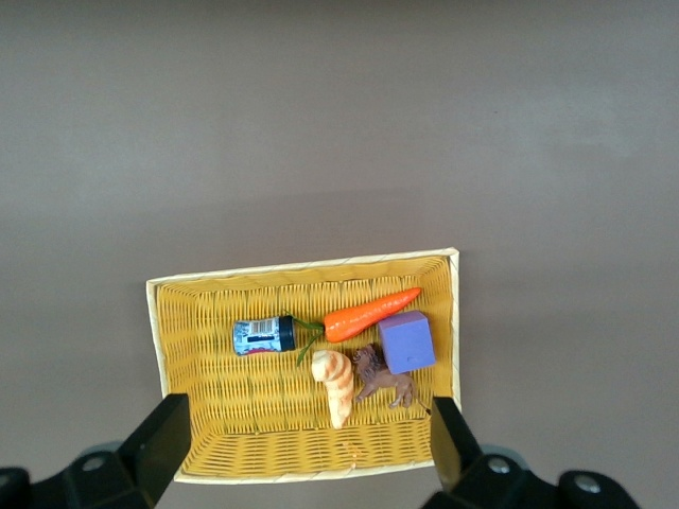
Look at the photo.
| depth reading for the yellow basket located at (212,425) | 59.2 centimeters. |
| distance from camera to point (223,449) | 57.8 centimeters. |
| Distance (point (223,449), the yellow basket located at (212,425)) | 3.6 centimeters. |
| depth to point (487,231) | 57.2 centimeters. |
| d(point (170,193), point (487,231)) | 43.8 centimeters. |
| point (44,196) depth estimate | 54.7 centimeters. |
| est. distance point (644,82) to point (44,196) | 82.7 centimeters. |
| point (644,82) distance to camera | 55.3 centimeters. |
